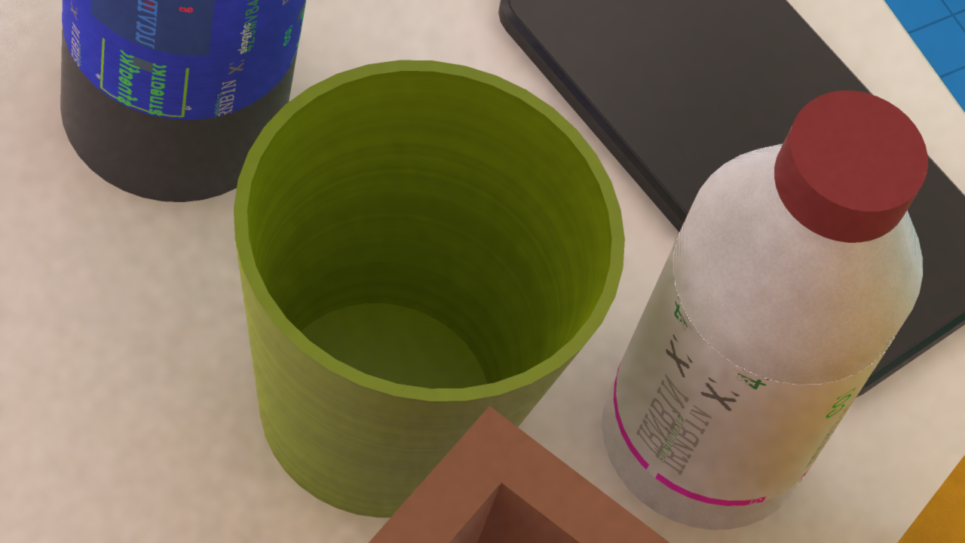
Operator: depth of the cup at (415, 269)
Give it in m. Format: JSON
Robot: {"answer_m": 0.63}
Operator: By how much does the camera's distance to point (643, 176) exceed its distance to the bottle at (770, 314) (m)? Format: JSON
Robot: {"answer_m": 0.13}
Operator: camera to point (872, 159) distance pls
Give it in m. Format: JSON
Robot: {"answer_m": 0.52}
Operator: how much further back is point (623, 50) compared to point (761, 359)
Give it in m. Format: JSON
Robot: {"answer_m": 0.14}
Operator: Could you tell me how far apart the bottle at (770, 314) and the cup at (415, 269) really are (m)? Format: JSON
Robot: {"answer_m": 0.12}
Operator: How far is point (530, 69) from me, looking through this camera (m)? Format: JSON
Robot: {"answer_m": 0.69}
Operator: Looking at this photo, what's the depth of point (747, 87) (m)? Format: JSON
Robot: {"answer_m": 0.69}
Operator: Camera distance of point (725, 57) (m)? Format: JSON
Robot: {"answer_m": 0.69}
